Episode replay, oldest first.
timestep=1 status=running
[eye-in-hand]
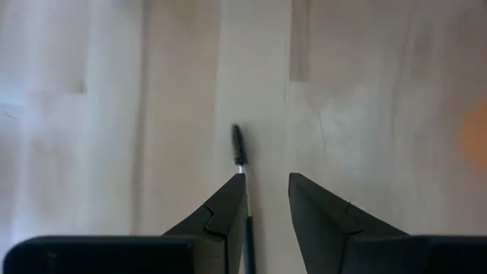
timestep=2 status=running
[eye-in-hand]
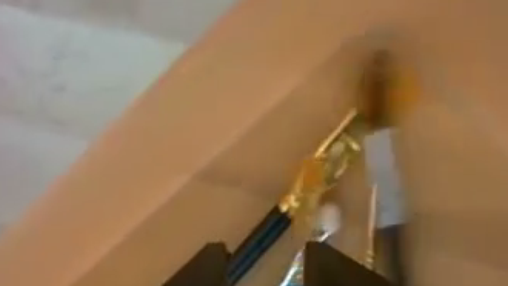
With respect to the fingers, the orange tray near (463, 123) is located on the right.
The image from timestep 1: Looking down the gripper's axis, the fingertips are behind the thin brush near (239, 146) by 4.2 cm.
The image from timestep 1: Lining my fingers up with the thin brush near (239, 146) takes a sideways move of 1.4 cm to the left.
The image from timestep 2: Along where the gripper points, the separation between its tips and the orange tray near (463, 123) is 5.6 cm.
